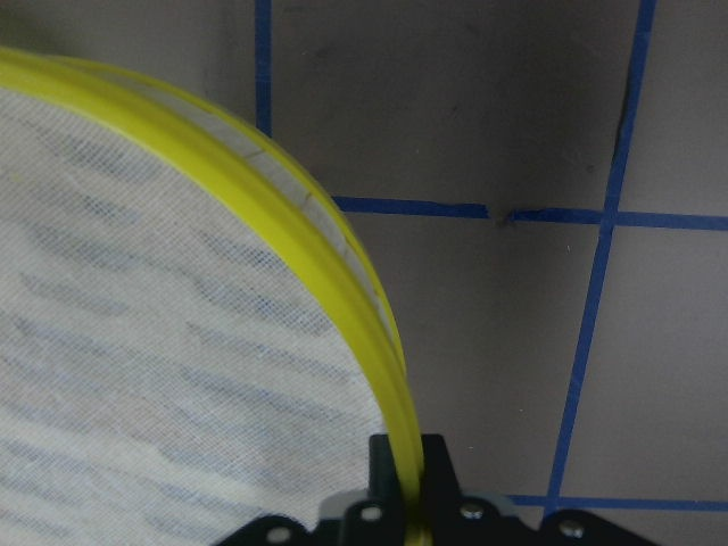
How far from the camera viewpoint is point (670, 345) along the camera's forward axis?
391 millimetres

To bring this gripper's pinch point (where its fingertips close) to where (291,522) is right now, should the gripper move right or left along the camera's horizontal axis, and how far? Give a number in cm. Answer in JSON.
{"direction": "left", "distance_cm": 2.7}

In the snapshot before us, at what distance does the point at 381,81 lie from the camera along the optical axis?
0.34 metres

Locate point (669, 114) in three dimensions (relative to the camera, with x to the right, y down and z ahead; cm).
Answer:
(19.5, -10.1, 34.2)

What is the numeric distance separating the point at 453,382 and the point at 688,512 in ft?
0.78

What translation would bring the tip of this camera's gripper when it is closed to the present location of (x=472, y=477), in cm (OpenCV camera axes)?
(7.2, 10.8, 26.6)

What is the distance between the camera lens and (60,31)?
32.4 centimetres

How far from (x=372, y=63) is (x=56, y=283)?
0.786 ft

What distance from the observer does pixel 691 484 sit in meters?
0.43

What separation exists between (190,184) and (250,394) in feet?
0.22

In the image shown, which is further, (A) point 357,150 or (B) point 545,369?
(B) point 545,369

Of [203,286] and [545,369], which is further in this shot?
[545,369]

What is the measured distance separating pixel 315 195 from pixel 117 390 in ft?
0.30

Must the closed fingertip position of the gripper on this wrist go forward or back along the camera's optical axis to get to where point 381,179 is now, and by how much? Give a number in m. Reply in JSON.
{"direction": "forward", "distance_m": 0.194}

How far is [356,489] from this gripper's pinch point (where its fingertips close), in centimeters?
2.2

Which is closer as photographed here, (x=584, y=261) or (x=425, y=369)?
(x=584, y=261)

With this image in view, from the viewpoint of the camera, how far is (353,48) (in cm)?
32.9

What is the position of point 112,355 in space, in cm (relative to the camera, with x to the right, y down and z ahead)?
(-8.1, 2.7, 16.5)

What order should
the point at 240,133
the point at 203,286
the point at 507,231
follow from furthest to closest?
the point at 507,231, the point at 203,286, the point at 240,133

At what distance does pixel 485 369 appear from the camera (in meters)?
0.40

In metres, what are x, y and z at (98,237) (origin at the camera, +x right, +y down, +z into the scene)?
(-0.079, -0.009, 0.153)

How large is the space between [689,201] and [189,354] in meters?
0.34

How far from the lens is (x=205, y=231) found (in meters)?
0.15

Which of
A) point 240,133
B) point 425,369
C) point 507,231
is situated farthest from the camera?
point 425,369

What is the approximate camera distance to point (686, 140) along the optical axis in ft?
1.14

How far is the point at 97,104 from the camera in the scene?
4.29 inches

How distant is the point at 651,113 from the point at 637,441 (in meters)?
0.25
